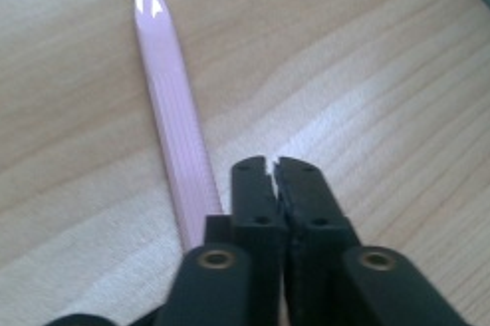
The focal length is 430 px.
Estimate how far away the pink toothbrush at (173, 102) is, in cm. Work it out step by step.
Physical size ≈ 1.2 cm
Edge pixels: (153, 107), (192, 99)
Apparent size = √((192 - 153)² + (107 - 99)²) = 40 px
Distance = focal length × physical size / apparent size = 430 × 1.2 / 40 = 12.9 cm
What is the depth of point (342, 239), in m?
0.08
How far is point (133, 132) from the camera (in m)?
0.13
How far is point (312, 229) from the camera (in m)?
0.08
